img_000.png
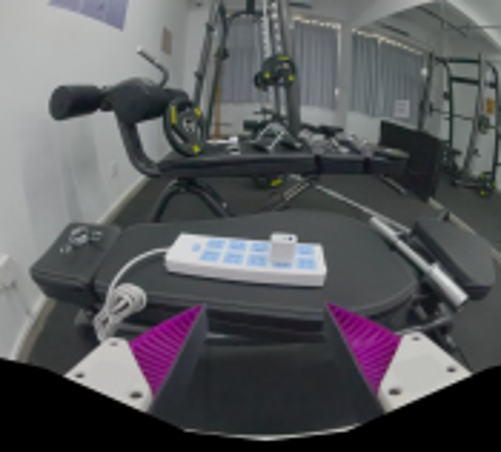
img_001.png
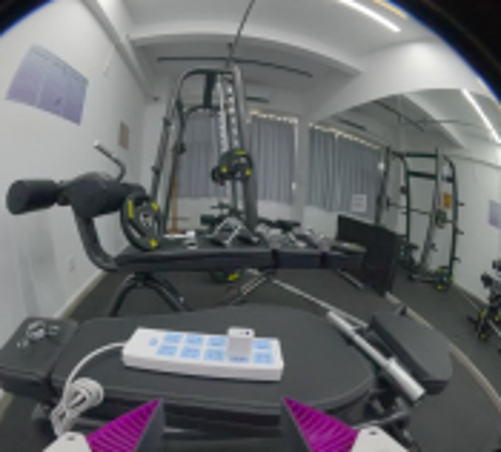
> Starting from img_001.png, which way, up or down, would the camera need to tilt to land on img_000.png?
down
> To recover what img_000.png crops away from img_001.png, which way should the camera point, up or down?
up
